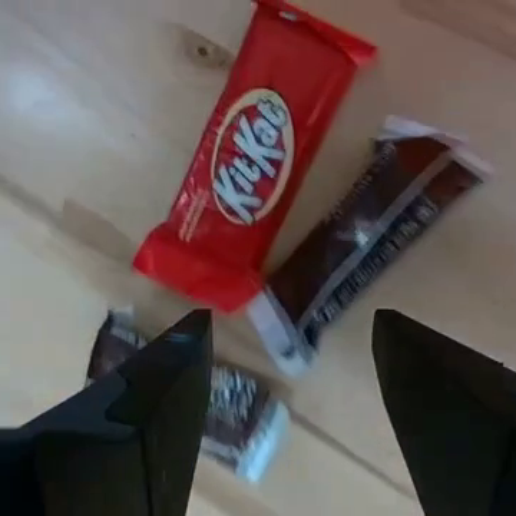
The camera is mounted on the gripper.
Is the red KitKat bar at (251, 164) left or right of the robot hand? left
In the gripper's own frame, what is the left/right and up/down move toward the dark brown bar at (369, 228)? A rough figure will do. right by 2 cm and up by 2 cm
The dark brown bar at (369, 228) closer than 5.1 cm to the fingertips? yes
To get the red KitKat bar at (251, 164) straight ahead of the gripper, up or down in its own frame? up
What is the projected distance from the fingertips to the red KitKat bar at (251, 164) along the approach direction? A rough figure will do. 3 cm
